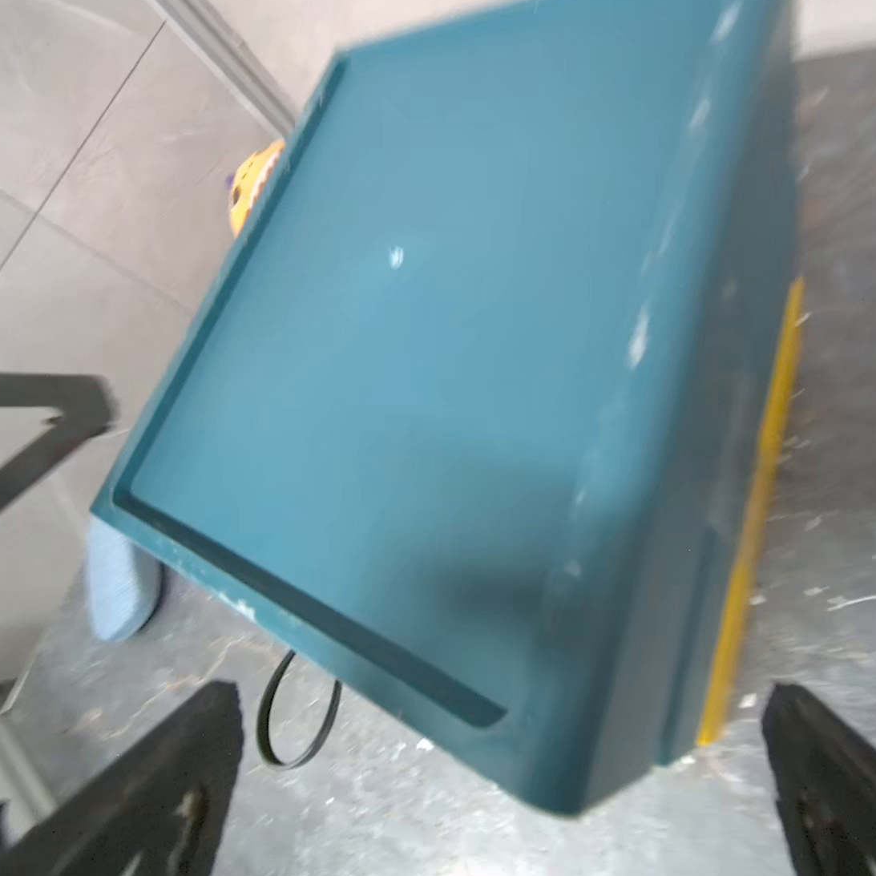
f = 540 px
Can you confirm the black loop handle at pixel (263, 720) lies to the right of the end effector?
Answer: No.
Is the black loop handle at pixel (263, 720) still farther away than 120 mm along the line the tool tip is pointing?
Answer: Yes.
